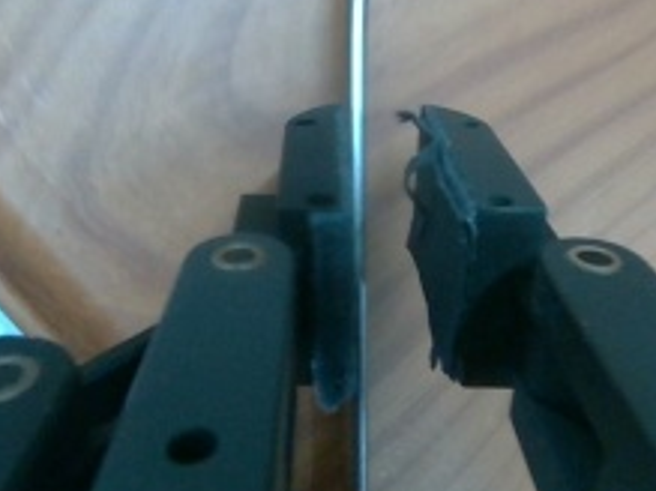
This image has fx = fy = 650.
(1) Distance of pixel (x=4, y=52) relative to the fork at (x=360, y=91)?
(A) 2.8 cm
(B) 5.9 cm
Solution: B
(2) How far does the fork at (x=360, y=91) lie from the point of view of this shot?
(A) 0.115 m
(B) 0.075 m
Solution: A
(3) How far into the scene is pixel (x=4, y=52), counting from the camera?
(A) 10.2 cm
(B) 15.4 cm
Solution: A
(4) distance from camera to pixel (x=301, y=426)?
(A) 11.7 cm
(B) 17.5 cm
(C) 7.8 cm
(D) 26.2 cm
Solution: A
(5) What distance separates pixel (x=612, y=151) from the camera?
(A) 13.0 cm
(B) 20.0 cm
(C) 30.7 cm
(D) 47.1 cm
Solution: A
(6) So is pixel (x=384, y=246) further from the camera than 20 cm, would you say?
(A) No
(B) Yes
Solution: A
